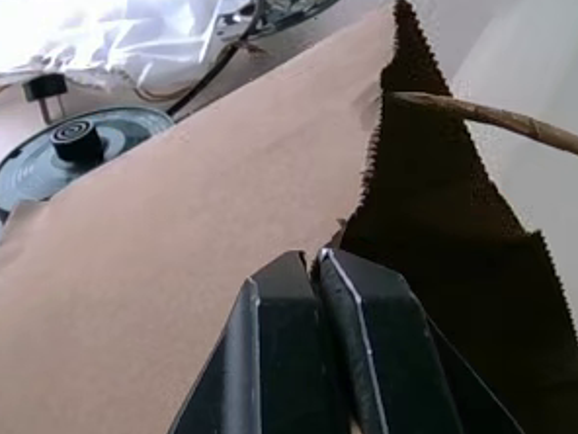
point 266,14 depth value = 56 centimetres
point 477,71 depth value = 44 centimetres
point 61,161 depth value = 43 centimetres
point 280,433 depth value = 6 centimetres
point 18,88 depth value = 55 centimetres
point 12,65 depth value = 52 centimetres
